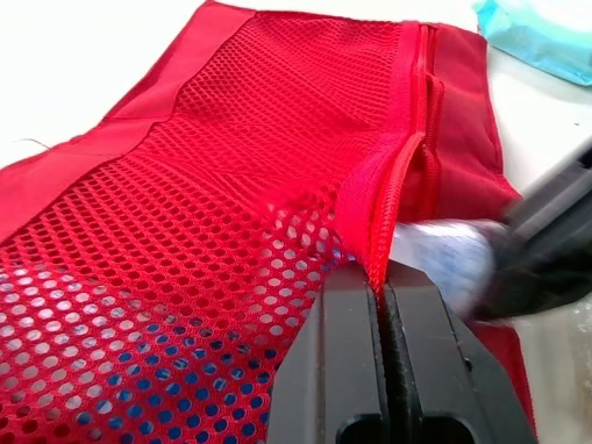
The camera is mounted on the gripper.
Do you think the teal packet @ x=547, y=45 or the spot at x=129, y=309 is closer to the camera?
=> The spot at x=129, y=309
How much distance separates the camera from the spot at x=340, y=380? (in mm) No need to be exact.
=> Around 60 millimeters
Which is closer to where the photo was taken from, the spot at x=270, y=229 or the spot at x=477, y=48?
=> The spot at x=270, y=229
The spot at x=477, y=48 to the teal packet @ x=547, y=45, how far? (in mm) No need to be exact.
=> Around 39 millimeters
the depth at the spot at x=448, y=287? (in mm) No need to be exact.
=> Around 116 millimeters
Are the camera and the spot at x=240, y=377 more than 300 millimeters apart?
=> No
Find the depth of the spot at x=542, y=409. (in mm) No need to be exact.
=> Around 128 millimeters
